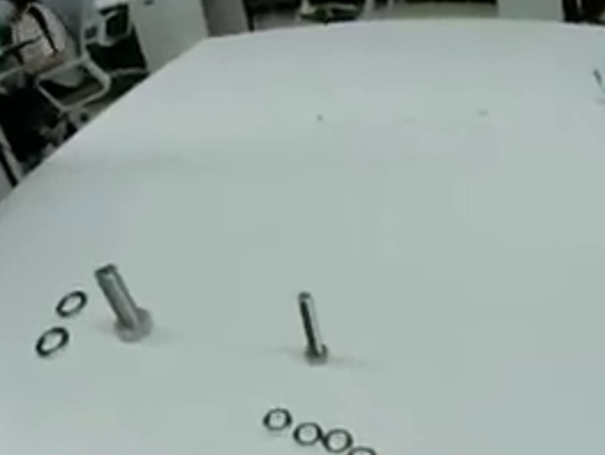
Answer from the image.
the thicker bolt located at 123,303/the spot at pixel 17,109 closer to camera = The thicker bolt located at 123,303.
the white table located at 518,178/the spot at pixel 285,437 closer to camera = The spot at pixel 285,437.
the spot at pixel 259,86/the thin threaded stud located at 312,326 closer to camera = The thin threaded stud located at 312,326.
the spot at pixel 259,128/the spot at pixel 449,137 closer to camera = The spot at pixel 449,137.
